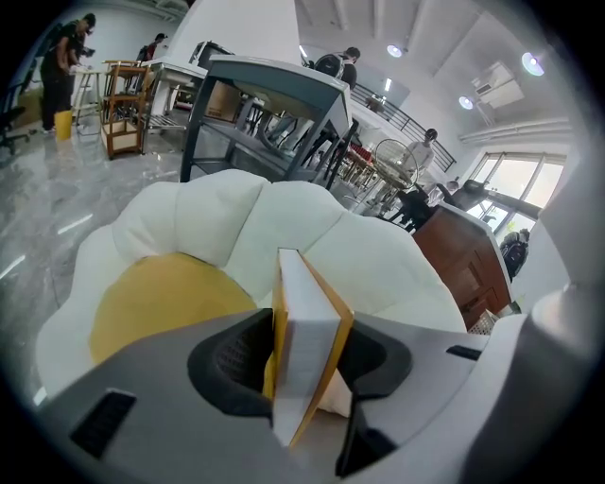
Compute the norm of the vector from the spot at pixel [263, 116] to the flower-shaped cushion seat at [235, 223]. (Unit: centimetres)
61.1 centimetres
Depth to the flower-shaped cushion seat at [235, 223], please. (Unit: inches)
13.4 inches
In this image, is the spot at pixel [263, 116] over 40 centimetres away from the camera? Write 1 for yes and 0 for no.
1
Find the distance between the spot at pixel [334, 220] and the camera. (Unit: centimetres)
33.0 centimetres
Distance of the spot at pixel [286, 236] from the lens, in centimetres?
32.6 centimetres
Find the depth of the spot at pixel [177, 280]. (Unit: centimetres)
23.0 centimetres
